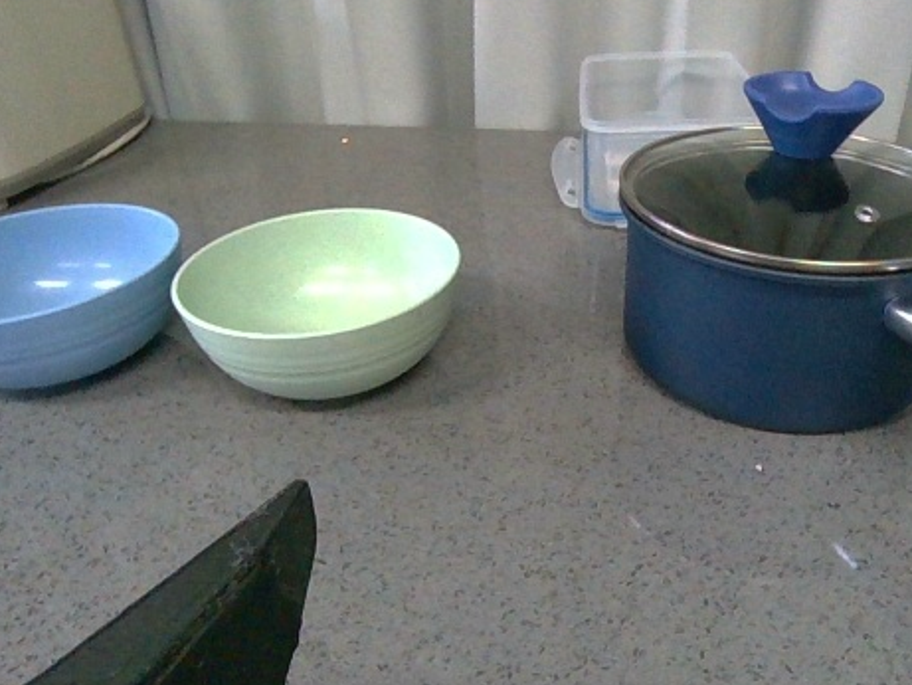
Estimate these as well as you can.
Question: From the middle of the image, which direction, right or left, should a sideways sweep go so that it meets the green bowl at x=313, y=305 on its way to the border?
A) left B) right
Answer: A

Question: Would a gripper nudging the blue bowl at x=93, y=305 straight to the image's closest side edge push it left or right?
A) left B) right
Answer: A

